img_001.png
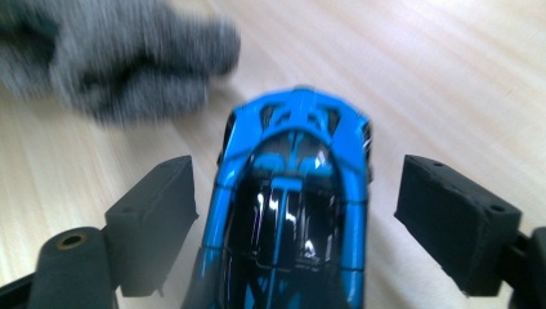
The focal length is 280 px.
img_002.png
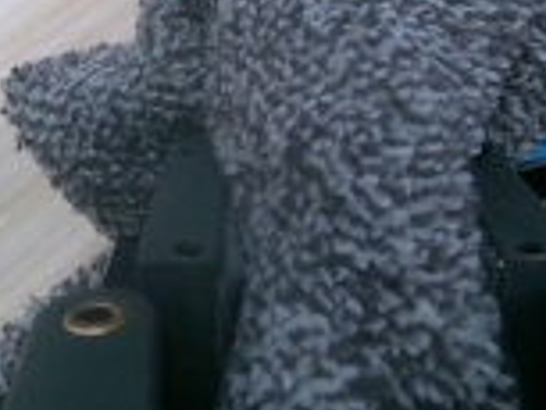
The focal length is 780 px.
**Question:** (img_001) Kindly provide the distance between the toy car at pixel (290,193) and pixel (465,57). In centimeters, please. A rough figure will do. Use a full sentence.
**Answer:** The estimated distance from pixel (465,57) to the toy car at pixel (290,193) is 14 cm.

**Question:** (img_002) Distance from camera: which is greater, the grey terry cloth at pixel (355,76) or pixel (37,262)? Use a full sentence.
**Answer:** Of the grey terry cloth at pixel (355,76) and pixel (37,262), the one sitting further away is pixel (37,262).

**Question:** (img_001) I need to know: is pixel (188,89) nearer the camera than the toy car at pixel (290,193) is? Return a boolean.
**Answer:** false

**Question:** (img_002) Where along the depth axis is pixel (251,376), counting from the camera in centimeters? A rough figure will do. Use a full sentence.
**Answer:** Pixel (251,376) lies at roughly 7 cm from the camera.

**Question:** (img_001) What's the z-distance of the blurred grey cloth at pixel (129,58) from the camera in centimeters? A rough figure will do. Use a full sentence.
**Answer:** From the lens, the blurred grey cloth at pixel (129,58) is about 12 cm away.

